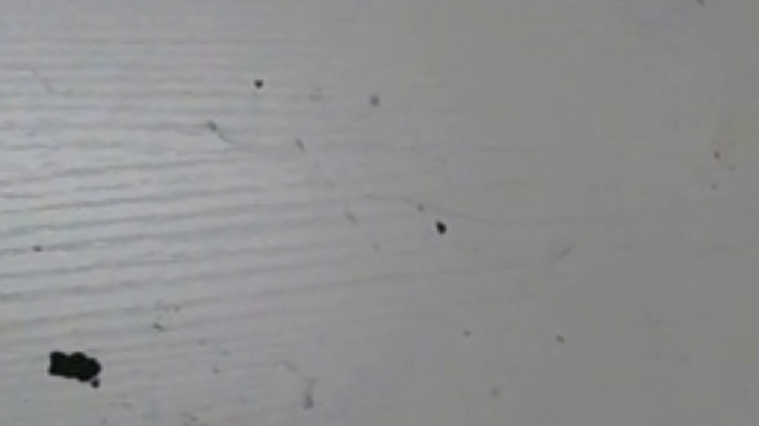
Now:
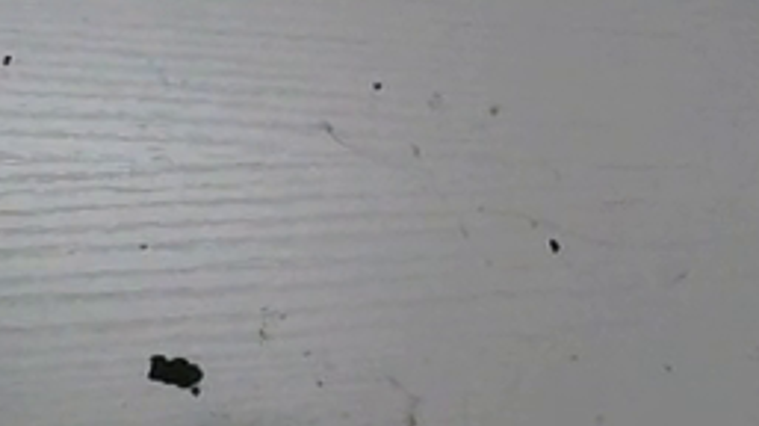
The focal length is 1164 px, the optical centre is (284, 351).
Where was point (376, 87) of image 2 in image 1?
[258, 84]
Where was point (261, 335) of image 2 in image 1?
[156, 327]
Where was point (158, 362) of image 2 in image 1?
[57, 358]
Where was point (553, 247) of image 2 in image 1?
[440, 228]
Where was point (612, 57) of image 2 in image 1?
[489, 44]
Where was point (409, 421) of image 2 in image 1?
[306, 402]
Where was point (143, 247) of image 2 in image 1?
[37, 249]
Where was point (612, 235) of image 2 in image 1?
[498, 214]
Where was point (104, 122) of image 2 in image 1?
out of view
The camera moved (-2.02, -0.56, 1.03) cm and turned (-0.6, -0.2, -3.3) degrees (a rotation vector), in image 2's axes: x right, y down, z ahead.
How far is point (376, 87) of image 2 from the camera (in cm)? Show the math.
Same point in image 1: (258, 84)
Lens distortion: small
With the camera's turn undone = (258, 84) rotated by (0.6, 0.2, 3.3) degrees = (278, 70)
Parallax in x = 278 - 376 = -98 px
Pixels from centre = 278 - 284 = -6 px
Depth = (focal length · move right - pixels from centre · move ahead) / parallax = (1164 · (-2.02) - (-6) · 1.03) / (-98) = (-2351.28 - (-6.18)) / (-98) = -2345.1 / (-98) = 23.9 cm
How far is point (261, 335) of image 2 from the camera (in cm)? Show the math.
Same point in image 1: (156, 327)
Lens distortion: small
With the camera's turn undone = (156, 327) rotated by (0.6, 0.2, 3.3) degrees = (162, 308)
Parallax in x = 162 - 261 = -99 px
Pixels from centre = 162 - 284 = -122 px
Depth = (focal length · move right - pixels from centre · move ahead) / parallax = (1164 · (-2.02) - (-122) · 1.03) / (-99) = (-2351.28 - (-125.66)) / (-99) = -2225.62 / (-99) = 22.5 cm
